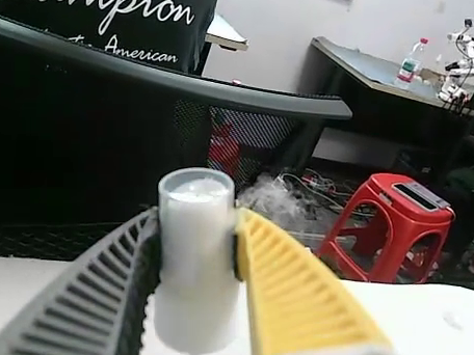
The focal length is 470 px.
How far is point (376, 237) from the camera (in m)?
1.689
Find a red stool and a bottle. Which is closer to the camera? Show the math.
Red stool: pixel (413, 214), depth ≈ 144.2 cm
Bottle: pixel (411, 67), depth ≈ 197.9 cm
Compare the depths: 144.2 < 197.9
Closer: red stool
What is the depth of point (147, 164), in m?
0.617
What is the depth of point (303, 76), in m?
2.441
